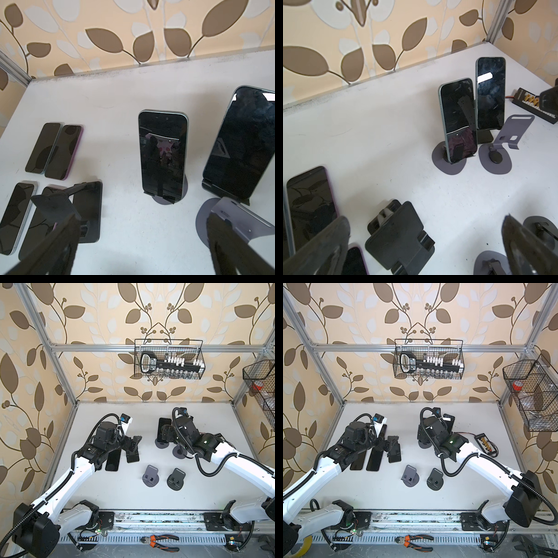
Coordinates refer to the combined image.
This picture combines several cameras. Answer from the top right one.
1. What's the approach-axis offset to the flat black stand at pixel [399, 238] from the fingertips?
roughly 63 mm
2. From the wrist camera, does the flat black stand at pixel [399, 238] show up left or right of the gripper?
left
